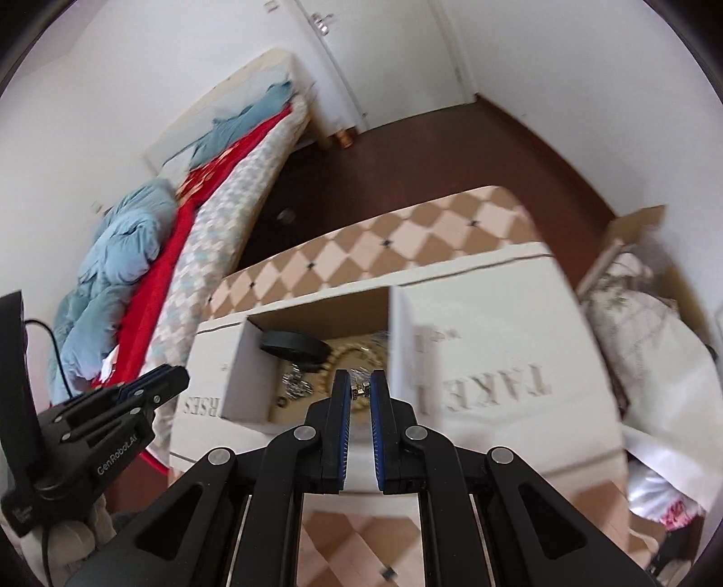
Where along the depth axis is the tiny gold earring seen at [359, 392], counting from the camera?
About 265 mm.

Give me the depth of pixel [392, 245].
About 366 mm.

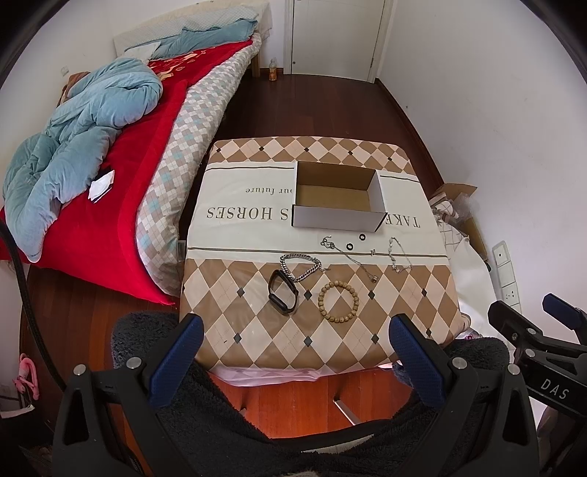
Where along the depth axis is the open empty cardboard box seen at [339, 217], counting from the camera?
About 416 mm.

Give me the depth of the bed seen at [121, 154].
About 488 mm.

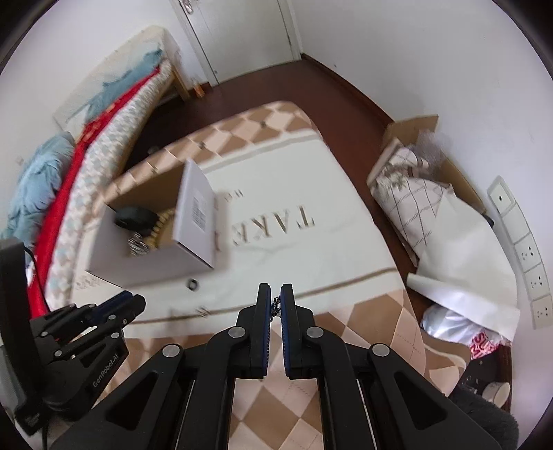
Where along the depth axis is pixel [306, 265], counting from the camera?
About 218 mm.

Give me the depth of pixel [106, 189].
About 419 mm.

